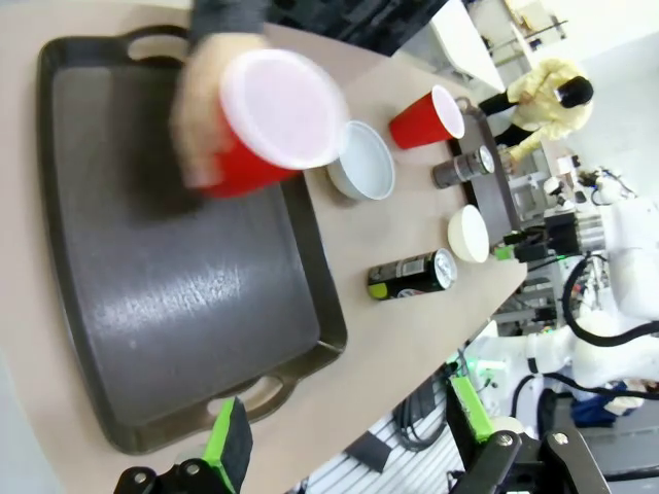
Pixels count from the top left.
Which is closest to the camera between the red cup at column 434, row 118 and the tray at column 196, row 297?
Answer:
the tray
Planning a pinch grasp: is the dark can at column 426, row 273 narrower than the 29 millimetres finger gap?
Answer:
no
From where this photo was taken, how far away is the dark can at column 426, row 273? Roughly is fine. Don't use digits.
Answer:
four hundred thirty-six millimetres
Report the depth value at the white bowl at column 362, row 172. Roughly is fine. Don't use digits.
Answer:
five hundred sixty millimetres
